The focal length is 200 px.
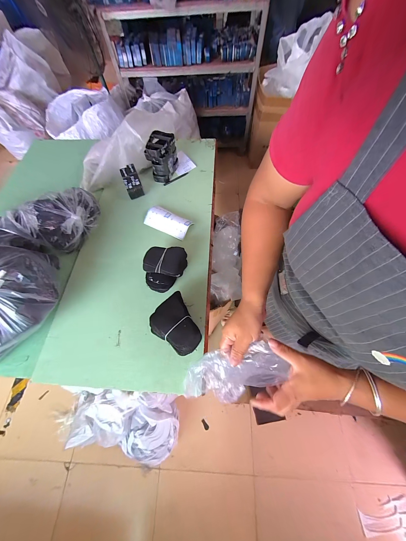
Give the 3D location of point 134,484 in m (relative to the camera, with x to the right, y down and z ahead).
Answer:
(-0.357, 1.120, 1.039)

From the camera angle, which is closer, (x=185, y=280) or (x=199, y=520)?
(x=185, y=280)

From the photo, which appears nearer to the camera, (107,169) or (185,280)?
(185,280)

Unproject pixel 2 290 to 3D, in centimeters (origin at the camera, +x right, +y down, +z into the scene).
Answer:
(-51.8, 5.1, 51.4)

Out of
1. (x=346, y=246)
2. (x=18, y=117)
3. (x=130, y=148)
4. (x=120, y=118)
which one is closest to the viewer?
(x=346, y=246)

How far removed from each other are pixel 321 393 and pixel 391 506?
1.319 meters

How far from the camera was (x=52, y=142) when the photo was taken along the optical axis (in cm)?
99.1

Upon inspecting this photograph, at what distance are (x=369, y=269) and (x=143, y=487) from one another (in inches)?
58.71

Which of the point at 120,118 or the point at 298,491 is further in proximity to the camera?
the point at 120,118

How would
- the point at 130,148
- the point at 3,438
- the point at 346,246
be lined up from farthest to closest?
the point at 3,438 > the point at 130,148 > the point at 346,246

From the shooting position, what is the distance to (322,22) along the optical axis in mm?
1294

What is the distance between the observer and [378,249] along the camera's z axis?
0.162 m

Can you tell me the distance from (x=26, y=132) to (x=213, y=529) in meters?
3.053

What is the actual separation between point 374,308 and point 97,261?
83.3 centimetres

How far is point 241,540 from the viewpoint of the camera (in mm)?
939

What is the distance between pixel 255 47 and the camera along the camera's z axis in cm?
130.1

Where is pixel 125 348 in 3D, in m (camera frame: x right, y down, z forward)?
(-0.246, 0.248, 0.628)

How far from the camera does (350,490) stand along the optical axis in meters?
0.981

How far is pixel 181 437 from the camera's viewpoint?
3.685ft

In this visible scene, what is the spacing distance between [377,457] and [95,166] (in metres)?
2.027

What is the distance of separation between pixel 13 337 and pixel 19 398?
109.3 cm

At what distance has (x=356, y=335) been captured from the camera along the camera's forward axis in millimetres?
215

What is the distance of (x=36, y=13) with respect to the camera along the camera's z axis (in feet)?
3.771
